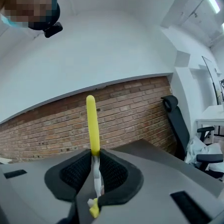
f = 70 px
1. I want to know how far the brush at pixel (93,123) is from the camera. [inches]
3.7 in
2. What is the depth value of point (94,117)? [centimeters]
9.4 cm
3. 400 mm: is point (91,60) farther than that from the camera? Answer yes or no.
yes
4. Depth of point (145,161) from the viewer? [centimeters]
45.9 cm
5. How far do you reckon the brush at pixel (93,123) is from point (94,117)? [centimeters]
0.7 cm
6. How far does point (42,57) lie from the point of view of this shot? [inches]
22.2 in
